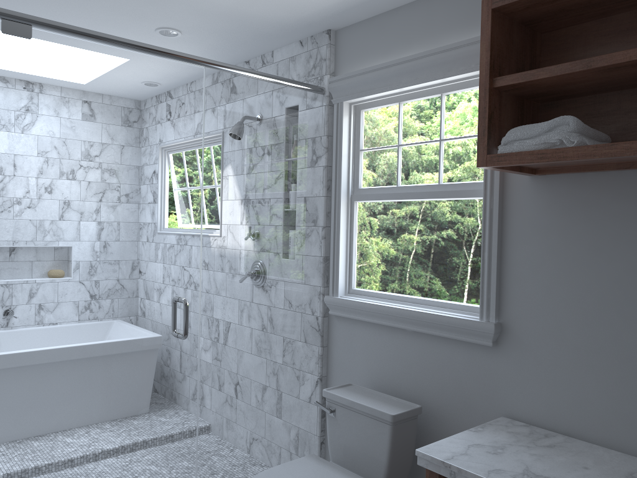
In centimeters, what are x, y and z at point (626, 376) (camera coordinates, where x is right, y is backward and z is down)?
(103, -185, 46)

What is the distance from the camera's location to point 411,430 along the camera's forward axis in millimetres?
2369

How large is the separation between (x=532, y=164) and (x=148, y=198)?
5.60 meters

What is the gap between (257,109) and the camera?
674 centimetres

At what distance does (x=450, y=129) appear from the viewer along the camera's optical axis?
14.9 metres

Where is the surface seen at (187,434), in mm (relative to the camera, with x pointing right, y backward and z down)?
(-1206, -5082, 1796)

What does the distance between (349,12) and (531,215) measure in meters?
1.35

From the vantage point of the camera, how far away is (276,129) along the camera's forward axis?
6.62m

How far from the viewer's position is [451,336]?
234 cm

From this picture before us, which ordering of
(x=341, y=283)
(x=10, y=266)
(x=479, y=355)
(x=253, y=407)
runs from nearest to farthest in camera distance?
(x=479, y=355) < (x=341, y=283) < (x=253, y=407) < (x=10, y=266)

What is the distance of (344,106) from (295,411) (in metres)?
3.39

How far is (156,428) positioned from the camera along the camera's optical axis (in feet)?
16.3

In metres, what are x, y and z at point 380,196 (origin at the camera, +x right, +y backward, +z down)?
(0.31, -2.75, -0.21)

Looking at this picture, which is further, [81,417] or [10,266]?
[10,266]

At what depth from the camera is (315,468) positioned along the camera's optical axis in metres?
2.36

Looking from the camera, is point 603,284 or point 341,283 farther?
point 341,283

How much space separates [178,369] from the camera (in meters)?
5.62

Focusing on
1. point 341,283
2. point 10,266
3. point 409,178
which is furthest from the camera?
point 409,178

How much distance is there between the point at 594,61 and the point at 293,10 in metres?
1.55

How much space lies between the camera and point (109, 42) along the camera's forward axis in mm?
2203

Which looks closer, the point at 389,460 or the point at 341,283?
the point at 389,460

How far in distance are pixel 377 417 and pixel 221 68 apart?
1702 mm

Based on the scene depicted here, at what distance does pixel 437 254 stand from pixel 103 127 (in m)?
9.65
